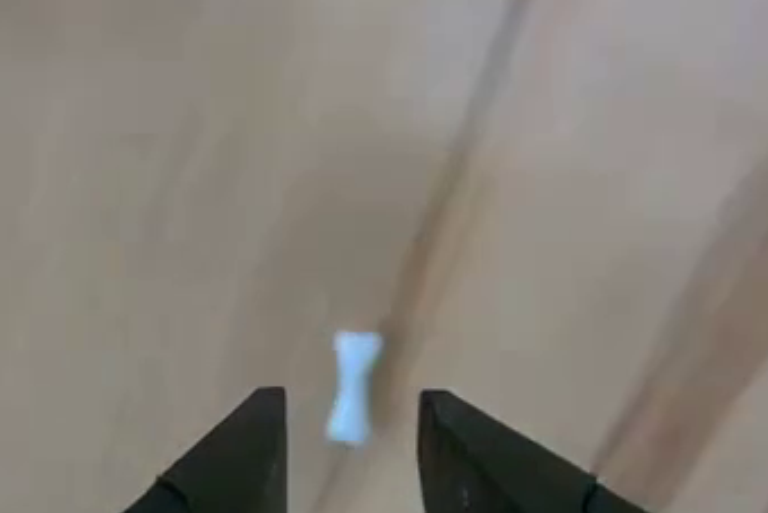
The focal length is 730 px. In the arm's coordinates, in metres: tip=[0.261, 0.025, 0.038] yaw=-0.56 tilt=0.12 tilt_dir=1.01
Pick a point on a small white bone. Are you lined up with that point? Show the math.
Small white bone: pixel (355, 344)
Where the gripper would land: (337, 332)
Offset right in the picture ~ 0.004 m
Offset up in the picture ~ -0.003 m
Picture right, in the arm's axes = (cos(yaw), sin(yaw)) = (cos(-0.56), sin(-0.56)) = (0.847, -0.531)
Picture up, in the arm's axes = (-sin(yaw), cos(yaw)) = (0.531, 0.847)
Move = offset right * picture right + offset up * picture up = 0.004 * (0.847, -0.531) + (-0.003) * (0.531, 0.847) = (0.002, -0.005) m
New position = tip + move = (0.261, 0.025) + (0.002, -0.005) = (0.263, 0.020) m
Distance to move = sqrt(0.002**2 + (-0.005)**2) = 0.005 m
Lined up (within 0.02 m)? 0.005 < 0.02, so yes
